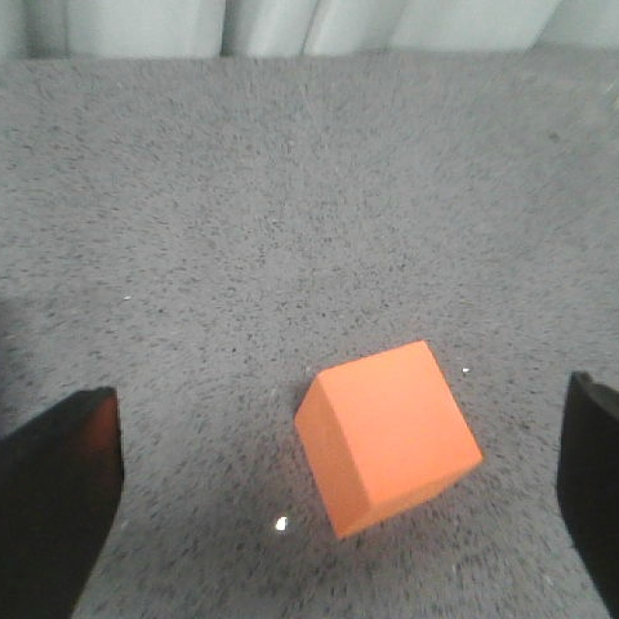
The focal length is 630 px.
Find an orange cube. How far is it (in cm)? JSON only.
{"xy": [387, 439], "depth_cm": 27.3}
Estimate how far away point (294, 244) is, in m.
0.399
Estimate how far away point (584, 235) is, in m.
0.471
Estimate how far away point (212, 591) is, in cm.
27.9
